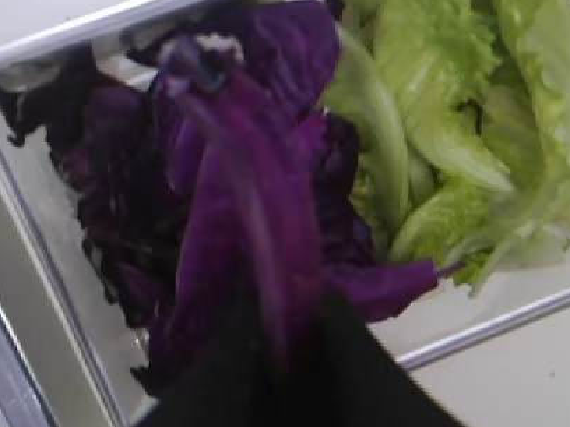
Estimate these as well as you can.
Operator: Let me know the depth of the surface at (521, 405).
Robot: Around 0.279 m.
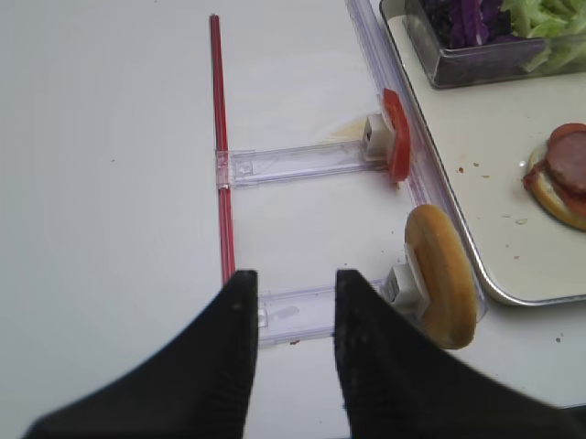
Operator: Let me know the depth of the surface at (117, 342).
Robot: Around 0.326 m.
